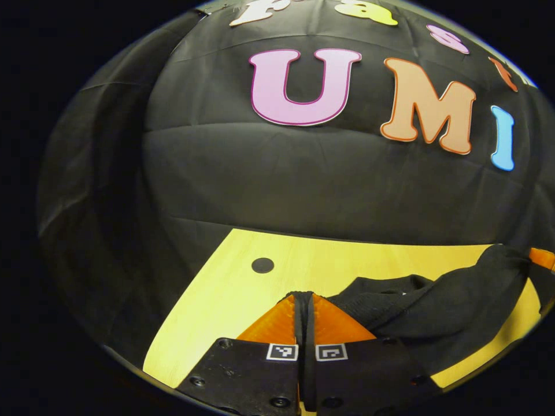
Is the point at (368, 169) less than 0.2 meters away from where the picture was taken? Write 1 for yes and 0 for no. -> 0
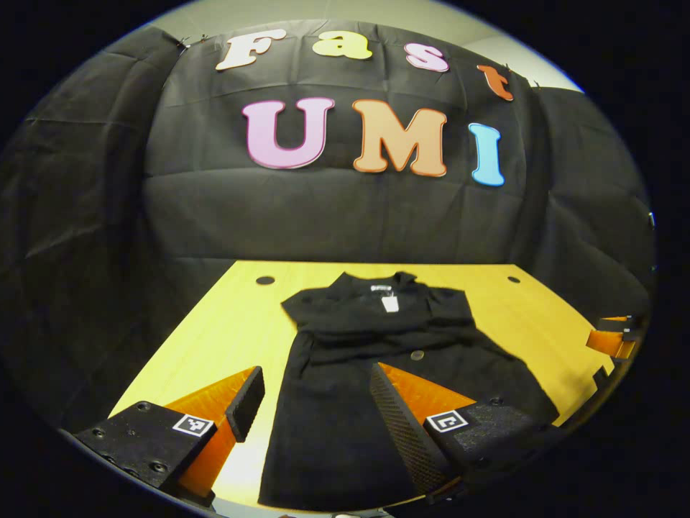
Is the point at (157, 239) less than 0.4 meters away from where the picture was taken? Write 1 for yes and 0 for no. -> 0
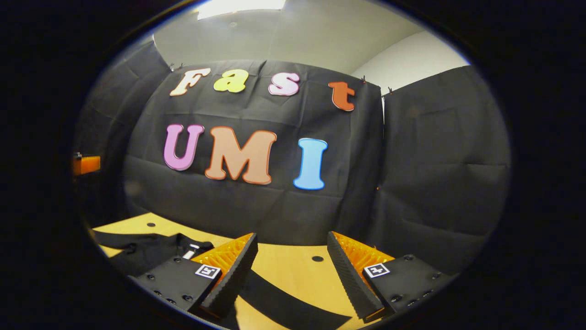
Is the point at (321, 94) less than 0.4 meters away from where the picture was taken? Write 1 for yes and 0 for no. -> 0
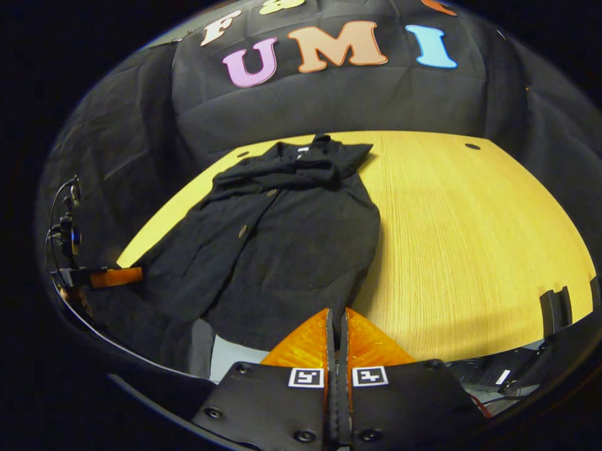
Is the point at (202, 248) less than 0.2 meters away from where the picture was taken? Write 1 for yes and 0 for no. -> 0
